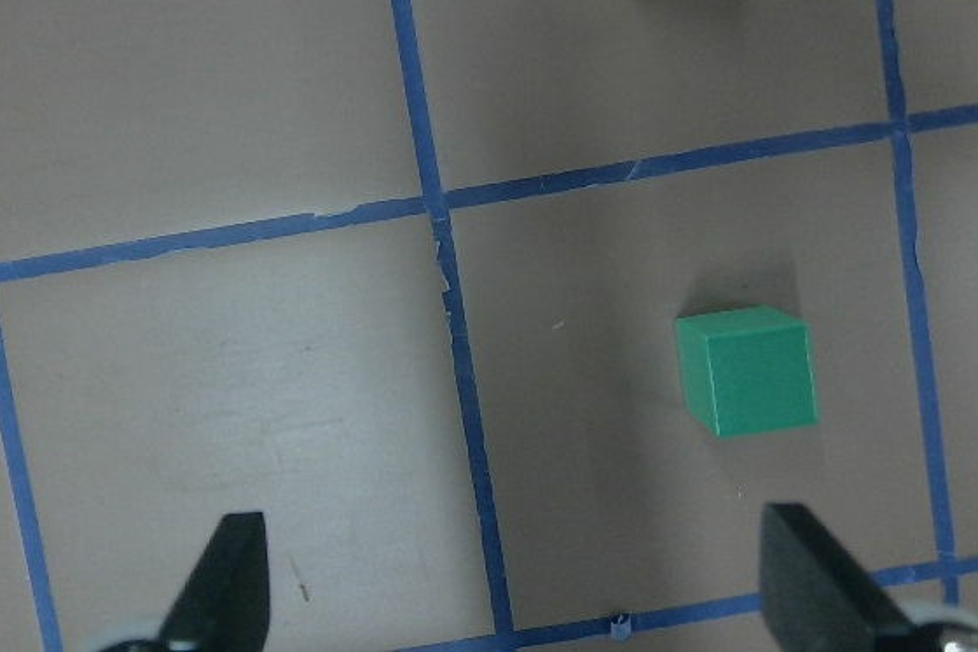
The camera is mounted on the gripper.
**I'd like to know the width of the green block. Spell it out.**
Six centimetres

